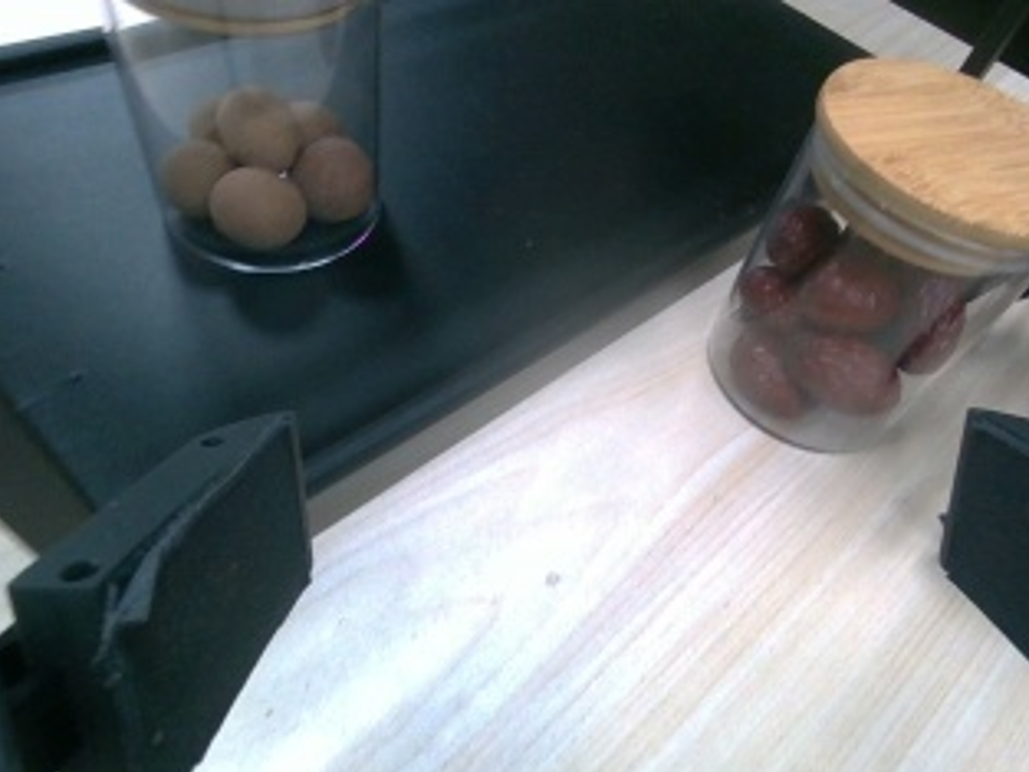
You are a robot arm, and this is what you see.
Question: Edge to edge, how wide is the jar? Tell me briefly.
Answer: About 0.061 meters, judging by the image.

Question: What's the distance from my viewpoint to the jar? Answer in a sentence.
Answer: The jar sits about 0.167 meters away.

